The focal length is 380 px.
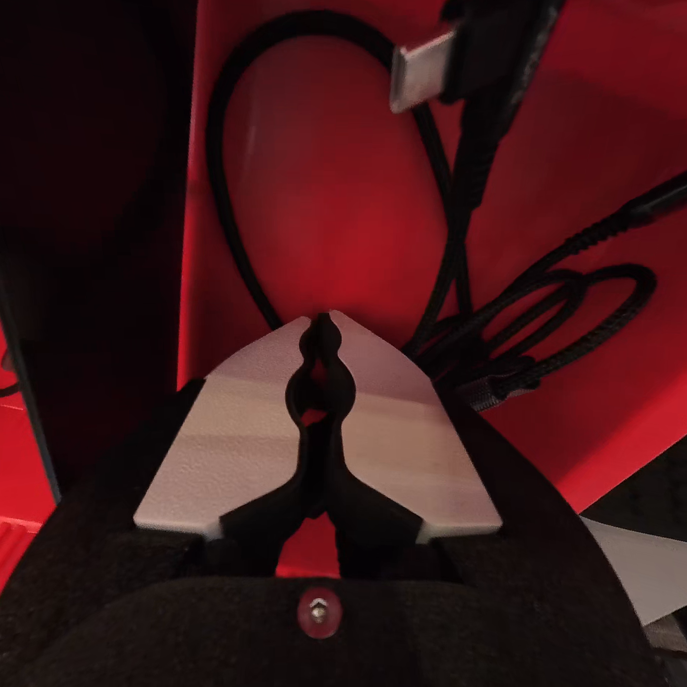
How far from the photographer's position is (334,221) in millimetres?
121

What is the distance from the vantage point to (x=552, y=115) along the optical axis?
10.4 centimetres

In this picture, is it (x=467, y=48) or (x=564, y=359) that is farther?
(x=564, y=359)

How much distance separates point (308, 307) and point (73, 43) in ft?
0.32

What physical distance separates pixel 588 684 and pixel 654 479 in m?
0.17

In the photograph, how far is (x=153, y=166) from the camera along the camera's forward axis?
86 mm

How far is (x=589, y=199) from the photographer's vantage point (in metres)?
0.12

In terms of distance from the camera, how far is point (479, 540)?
0.208 feet

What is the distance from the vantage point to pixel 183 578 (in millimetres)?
56

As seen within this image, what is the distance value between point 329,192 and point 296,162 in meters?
0.01

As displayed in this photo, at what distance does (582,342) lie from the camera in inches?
4.16

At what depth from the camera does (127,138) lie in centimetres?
7.2

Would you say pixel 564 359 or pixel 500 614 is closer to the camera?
pixel 500 614

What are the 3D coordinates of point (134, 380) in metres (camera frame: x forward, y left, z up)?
(0.106, 0.060, -0.010)

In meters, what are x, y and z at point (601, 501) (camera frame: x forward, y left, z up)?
(0.188, -0.121, -0.074)

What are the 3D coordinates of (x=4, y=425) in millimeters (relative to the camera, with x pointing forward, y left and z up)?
(169, 158, -38)

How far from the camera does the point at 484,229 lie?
0.402ft

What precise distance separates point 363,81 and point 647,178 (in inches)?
3.31

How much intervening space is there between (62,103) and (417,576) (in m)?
0.09
